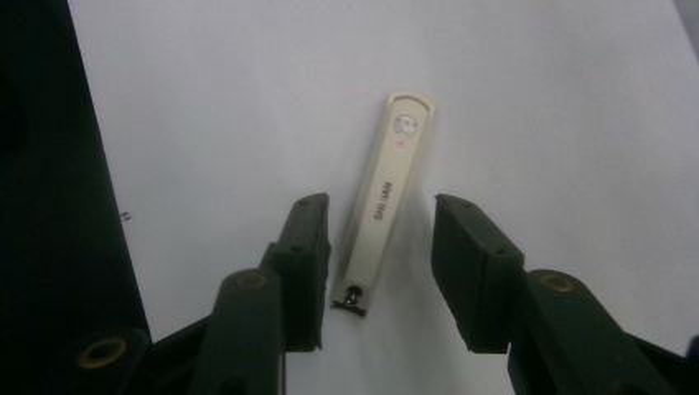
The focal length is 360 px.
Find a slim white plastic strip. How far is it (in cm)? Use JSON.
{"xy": [401, 135], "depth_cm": 11.6}
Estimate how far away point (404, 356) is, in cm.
11.3
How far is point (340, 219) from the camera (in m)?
0.116
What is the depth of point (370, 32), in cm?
12.0
